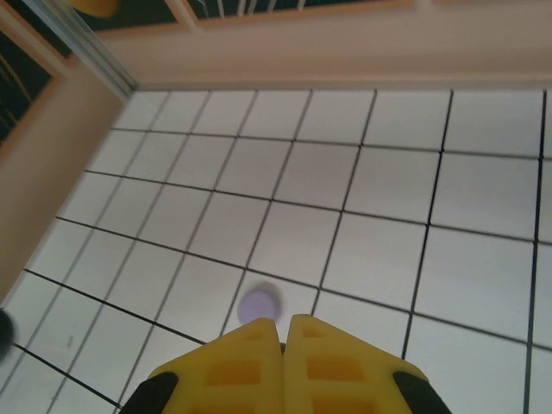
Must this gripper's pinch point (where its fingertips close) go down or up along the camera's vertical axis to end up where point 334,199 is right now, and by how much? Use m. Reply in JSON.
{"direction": "up", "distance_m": 0.048}

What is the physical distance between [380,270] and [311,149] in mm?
198

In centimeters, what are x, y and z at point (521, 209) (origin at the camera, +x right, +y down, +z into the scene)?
(25.8, -0.2, 35.4)

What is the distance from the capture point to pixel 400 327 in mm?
343

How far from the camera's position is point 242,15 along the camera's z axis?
499mm

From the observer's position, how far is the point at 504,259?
13.34 inches

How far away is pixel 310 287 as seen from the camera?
0.394 metres

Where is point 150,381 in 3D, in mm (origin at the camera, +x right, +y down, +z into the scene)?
(-23, 31, 61)

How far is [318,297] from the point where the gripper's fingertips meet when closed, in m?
0.303

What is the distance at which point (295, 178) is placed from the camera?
0.472 m

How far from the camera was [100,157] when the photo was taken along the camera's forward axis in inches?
25.61

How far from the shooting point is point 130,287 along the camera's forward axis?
483 mm

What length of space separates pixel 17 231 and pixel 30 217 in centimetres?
3.1

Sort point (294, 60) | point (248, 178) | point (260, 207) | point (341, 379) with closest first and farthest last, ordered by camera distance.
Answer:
point (341, 379) < point (260, 207) < point (248, 178) < point (294, 60)

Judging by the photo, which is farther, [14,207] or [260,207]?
[14,207]

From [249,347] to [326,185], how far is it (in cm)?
38.8

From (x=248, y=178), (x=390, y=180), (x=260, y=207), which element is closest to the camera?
(x=390, y=180)

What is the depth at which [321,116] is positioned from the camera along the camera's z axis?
0.507 metres

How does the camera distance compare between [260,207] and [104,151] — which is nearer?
[260,207]

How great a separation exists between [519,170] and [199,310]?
40.7 centimetres

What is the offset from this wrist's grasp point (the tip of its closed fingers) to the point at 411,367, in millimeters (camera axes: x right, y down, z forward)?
(24, -5, -29)

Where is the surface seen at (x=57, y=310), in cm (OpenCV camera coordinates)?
(-33.1, 15.1, 51.1)

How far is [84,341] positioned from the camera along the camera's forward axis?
0.467 meters

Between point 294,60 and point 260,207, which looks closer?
point 260,207

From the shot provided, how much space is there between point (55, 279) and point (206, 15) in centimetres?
48.0

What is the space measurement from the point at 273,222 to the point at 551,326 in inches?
11.93

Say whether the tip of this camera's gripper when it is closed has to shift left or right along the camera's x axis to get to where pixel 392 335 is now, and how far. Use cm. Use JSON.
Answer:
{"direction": "right", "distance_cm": 11.6}
